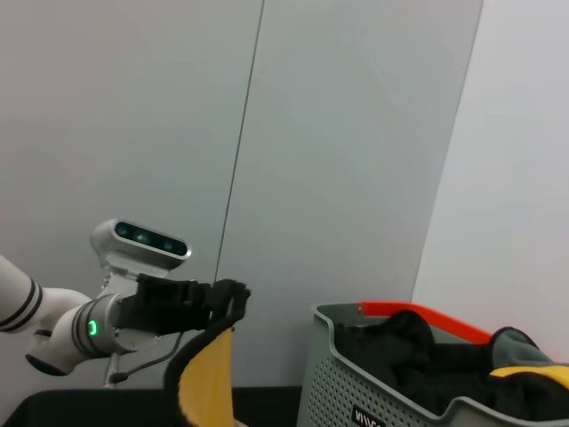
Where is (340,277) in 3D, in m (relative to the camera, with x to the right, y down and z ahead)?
(0.090, 0.108, 0.955)

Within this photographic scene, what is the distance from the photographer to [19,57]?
0.70 metres

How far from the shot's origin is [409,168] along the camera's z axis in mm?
965

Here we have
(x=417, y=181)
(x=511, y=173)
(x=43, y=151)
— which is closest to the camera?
(x=43, y=151)

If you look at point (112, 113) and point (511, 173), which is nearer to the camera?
point (112, 113)

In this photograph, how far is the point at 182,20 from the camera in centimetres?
77.1

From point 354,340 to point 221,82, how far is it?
42.1cm

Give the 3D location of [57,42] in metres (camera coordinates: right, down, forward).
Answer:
(-0.305, -0.228, 0.713)

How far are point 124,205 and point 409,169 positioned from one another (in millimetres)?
492

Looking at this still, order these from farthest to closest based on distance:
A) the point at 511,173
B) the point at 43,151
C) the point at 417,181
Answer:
the point at 417,181 → the point at 511,173 → the point at 43,151

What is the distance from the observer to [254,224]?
873 millimetres

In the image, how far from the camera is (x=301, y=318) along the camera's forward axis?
0.94 meters

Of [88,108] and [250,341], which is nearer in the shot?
[88,108]

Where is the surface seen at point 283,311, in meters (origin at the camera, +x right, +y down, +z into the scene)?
(-0.013, 0.164, 0.923)

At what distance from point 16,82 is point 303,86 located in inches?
16.04

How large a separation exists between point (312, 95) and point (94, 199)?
0.37 metres

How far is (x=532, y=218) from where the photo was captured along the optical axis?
81.5 centimetres

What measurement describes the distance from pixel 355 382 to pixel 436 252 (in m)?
0.38

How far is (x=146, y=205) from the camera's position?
800 millimetres

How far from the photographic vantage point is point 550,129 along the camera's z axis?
2.654 feet

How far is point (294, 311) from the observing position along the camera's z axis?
93.2cm

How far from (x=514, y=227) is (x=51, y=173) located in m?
0.68
